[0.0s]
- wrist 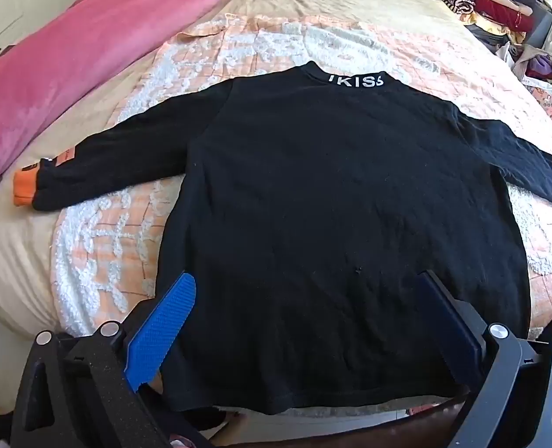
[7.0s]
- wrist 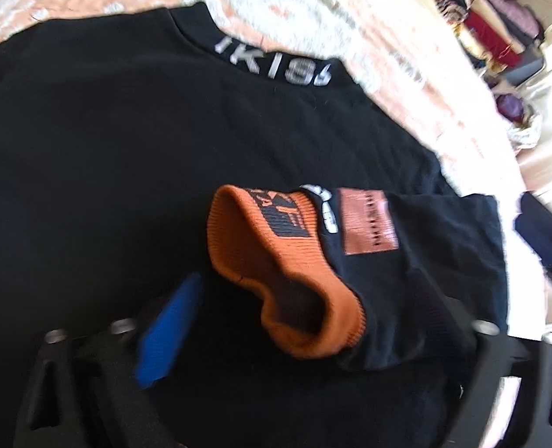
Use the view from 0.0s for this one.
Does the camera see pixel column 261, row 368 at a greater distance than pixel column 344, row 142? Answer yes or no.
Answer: No
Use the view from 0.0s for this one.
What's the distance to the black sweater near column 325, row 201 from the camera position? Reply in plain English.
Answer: I'd say 26.8 centimetres.
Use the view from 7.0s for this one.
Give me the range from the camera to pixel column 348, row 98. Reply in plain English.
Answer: About 19.2 centimetres.
